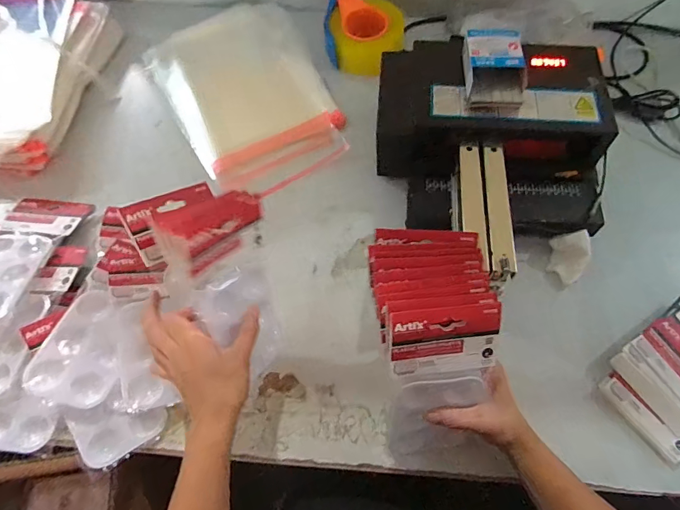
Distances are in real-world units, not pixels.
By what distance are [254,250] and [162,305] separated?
0.108 metres

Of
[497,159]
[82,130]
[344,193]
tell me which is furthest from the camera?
[82,130]

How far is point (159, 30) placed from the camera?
36.02 inches

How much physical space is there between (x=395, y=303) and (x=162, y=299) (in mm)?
246

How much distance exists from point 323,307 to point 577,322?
0.328m

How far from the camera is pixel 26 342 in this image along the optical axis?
52.6 centimetres

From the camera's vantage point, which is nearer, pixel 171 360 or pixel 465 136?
pixel 171 360

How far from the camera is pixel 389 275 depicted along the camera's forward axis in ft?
1.218

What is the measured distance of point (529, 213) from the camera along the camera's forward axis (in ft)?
1.766

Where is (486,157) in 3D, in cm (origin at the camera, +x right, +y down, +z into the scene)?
(18.3, -12.1, 49.6)

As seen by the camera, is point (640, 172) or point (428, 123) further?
point (640, 172)

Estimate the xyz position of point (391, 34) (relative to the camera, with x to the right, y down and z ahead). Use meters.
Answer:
(0.087, -0.367, 0.681)

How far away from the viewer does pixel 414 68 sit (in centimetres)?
54.4

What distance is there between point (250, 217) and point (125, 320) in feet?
0.690

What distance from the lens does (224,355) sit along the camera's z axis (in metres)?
0.402

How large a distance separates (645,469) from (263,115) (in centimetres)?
71.8

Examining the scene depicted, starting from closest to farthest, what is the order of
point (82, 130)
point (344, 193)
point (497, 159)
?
point (497, 159)
point (344, 193)
point (82, 130)

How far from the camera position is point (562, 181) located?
53.4 centimetres

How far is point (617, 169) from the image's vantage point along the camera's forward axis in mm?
625

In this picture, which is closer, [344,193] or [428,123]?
[428,123]

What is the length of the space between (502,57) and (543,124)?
0.098m

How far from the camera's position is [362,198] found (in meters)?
0.597

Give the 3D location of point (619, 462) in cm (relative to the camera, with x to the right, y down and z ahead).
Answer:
(31.5, 23.4, 43.5)
